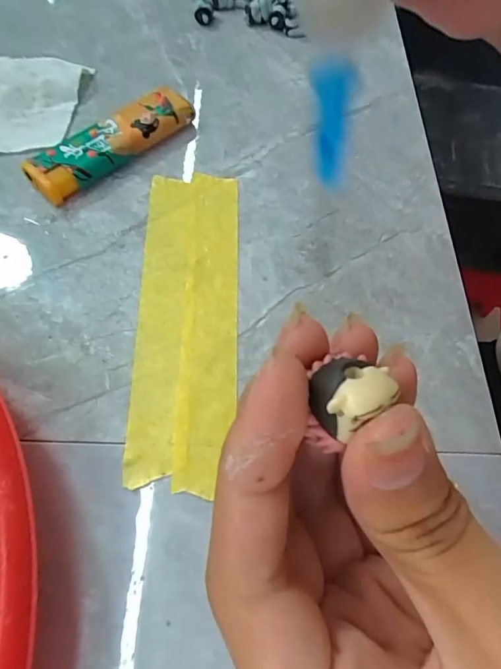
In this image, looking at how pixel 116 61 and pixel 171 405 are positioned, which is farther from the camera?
pixel 116 61

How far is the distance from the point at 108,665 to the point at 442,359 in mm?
139

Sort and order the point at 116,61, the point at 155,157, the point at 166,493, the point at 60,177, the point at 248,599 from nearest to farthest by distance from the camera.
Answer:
the point at 248,599 → the point at 166,493 → the point at 60,177 → the point at 155,157 → the point at 116,61

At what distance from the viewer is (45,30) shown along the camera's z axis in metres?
0.24

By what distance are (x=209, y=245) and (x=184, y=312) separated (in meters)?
0.03

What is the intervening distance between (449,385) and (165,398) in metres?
0.10

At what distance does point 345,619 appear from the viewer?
0.09 meters

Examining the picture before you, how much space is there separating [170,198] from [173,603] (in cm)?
14.9

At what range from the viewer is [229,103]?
0.23 m

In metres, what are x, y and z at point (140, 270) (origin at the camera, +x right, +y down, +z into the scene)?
(-0.043, -0.025, 0.176)

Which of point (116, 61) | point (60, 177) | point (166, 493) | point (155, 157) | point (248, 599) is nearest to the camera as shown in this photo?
point (248, 599)

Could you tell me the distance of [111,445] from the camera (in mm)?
144

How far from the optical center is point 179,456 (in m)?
0.14

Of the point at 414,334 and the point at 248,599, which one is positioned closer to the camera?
the point at 248,599

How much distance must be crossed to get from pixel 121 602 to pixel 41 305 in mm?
102

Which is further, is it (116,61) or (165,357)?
(116,61)

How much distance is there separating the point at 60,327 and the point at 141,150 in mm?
89

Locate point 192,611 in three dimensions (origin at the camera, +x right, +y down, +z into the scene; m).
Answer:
(-0.016, 0.075, 0.124)

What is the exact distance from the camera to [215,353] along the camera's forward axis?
16.0 cm

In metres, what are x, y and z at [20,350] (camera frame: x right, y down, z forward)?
(-0.079, 0.005, 0.157)

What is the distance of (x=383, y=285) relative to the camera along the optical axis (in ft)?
0.58

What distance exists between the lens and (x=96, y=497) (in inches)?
5.38

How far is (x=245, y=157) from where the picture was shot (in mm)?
209
